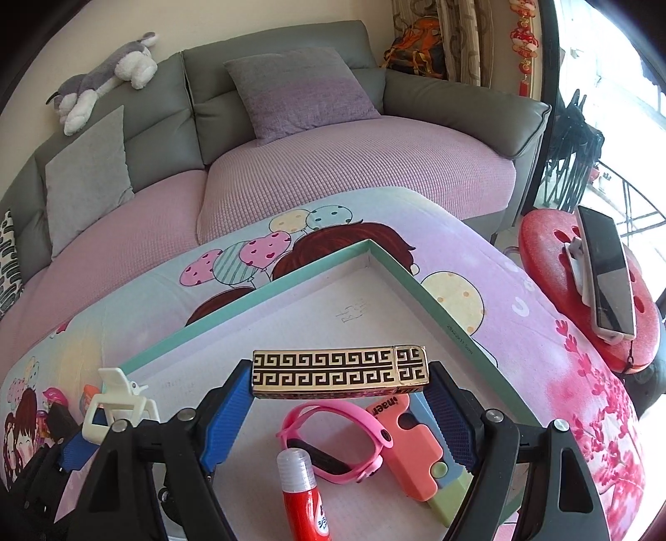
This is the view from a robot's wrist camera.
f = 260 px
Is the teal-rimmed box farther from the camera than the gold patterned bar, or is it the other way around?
teal-rimmed box
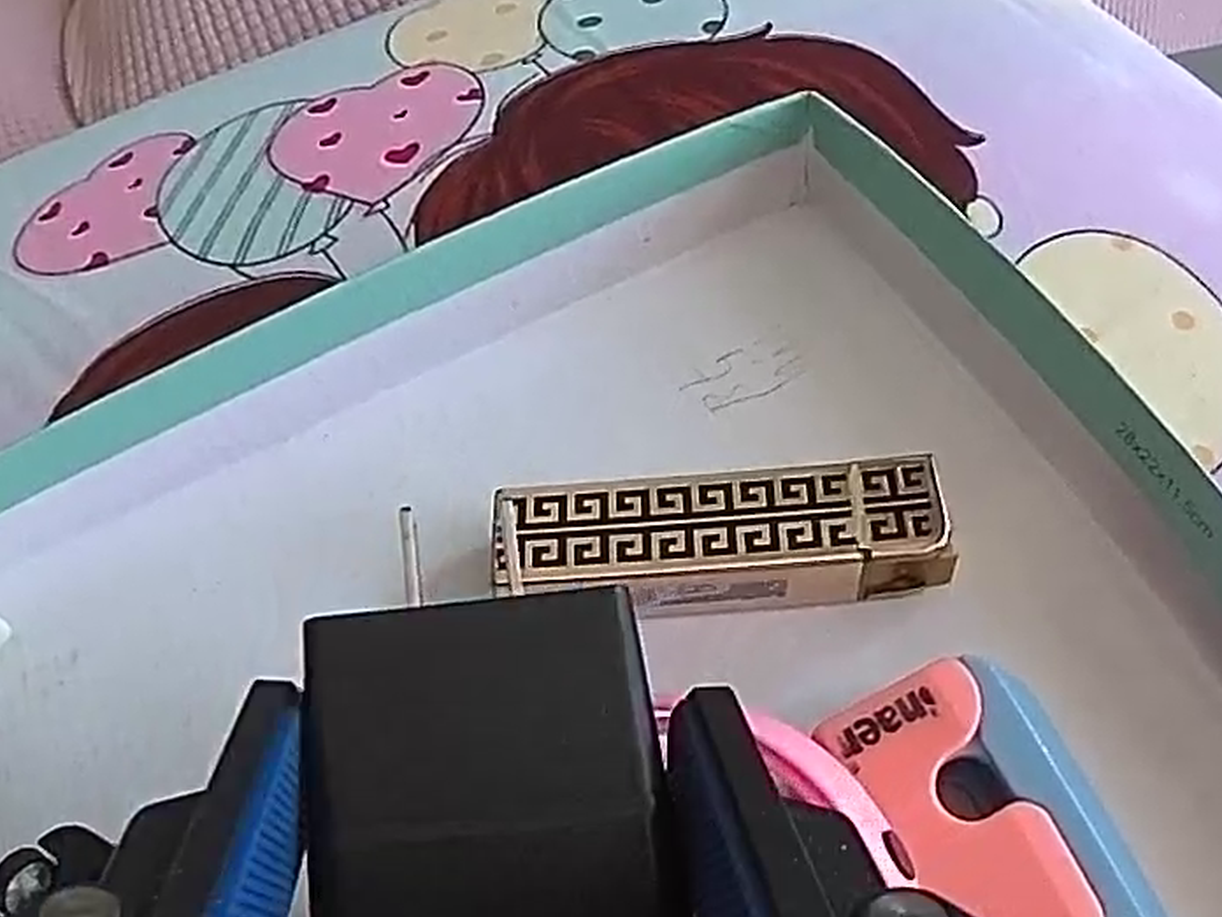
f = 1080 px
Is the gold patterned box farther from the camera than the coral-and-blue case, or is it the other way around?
gold patterned box
